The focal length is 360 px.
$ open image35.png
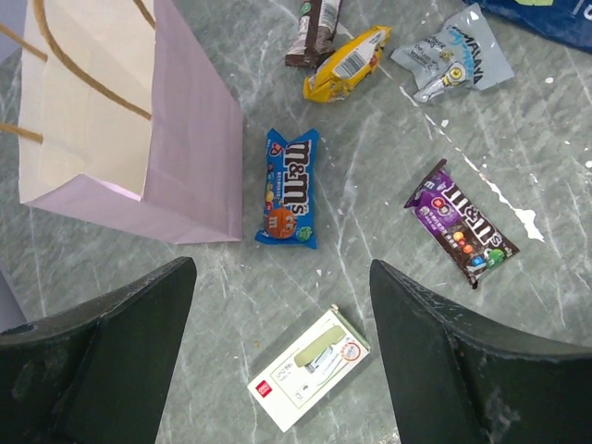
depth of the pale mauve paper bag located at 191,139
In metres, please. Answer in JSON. {"answer_m": 0.264}
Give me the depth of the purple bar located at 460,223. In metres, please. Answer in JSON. {"answer_m": 0.340}
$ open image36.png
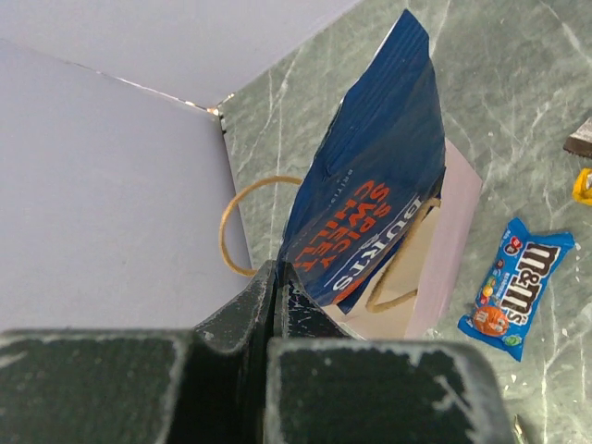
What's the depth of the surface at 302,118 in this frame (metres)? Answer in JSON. {"answer_m": 0.536}
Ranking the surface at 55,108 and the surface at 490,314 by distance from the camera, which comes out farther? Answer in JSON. {"answer": "surface at 55,108"}
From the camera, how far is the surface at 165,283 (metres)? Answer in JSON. {"answer_m": 0.478}
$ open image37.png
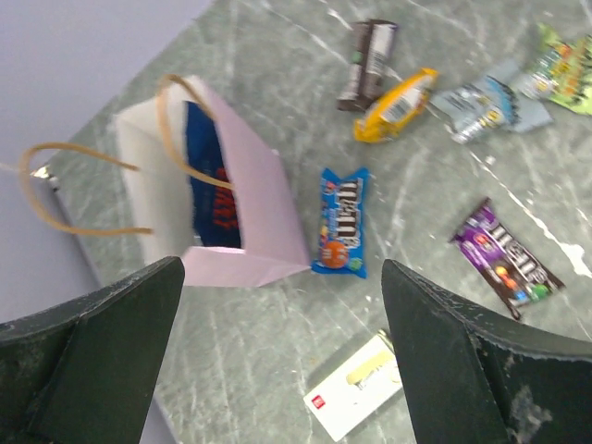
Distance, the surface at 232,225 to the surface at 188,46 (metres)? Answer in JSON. {"answer_m": 0.357}
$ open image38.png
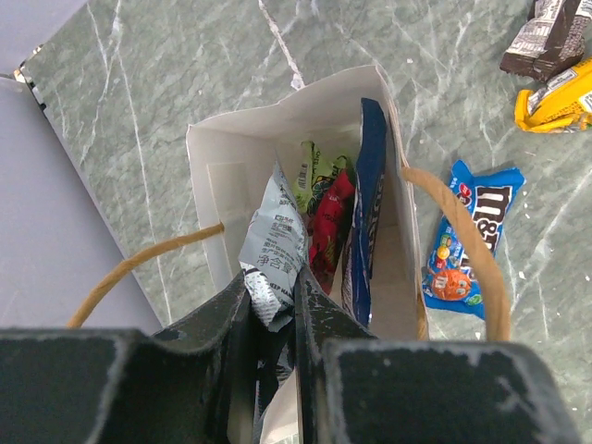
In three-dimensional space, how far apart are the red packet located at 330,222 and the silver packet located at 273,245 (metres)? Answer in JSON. {"answer_m": 0.137}
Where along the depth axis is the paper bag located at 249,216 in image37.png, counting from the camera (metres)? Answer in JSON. {"answer_m": 0.284}
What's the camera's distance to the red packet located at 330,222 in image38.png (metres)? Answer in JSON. {"answer_m": 0.263}
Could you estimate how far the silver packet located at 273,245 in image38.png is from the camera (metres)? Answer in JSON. {"answer_m": 0.130}
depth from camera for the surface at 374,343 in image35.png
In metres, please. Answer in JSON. {"answer_m": 0.361}
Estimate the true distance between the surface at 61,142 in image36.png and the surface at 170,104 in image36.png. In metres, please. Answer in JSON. {"answer_m": 0.208}
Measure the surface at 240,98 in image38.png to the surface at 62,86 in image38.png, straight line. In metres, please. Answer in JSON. {"answer_m": 0.229}
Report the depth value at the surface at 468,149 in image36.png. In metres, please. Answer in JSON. {"answer_m": 0.401}
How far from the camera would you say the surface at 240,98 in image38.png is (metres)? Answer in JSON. {"answer_m": 0.360}
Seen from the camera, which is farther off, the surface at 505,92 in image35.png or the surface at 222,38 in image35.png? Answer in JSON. {"answer": "surface at 222,38 in image35.png"}
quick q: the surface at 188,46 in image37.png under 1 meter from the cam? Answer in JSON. {"answer": true}
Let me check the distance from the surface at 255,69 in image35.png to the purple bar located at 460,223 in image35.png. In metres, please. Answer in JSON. {"answer_m": 0.286}
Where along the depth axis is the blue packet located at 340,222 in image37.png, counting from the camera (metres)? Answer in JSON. {"answer_m": 0.413}
